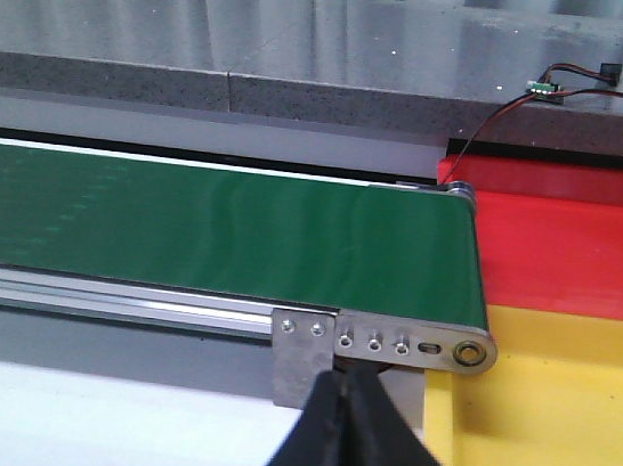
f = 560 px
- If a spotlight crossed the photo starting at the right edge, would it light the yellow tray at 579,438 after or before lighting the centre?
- before
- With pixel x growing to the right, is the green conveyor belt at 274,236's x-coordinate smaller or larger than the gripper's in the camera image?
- smaller
